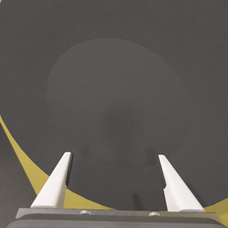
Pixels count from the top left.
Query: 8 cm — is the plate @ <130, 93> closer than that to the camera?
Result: no
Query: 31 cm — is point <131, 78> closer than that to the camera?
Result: yes
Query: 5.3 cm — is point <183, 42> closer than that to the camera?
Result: no
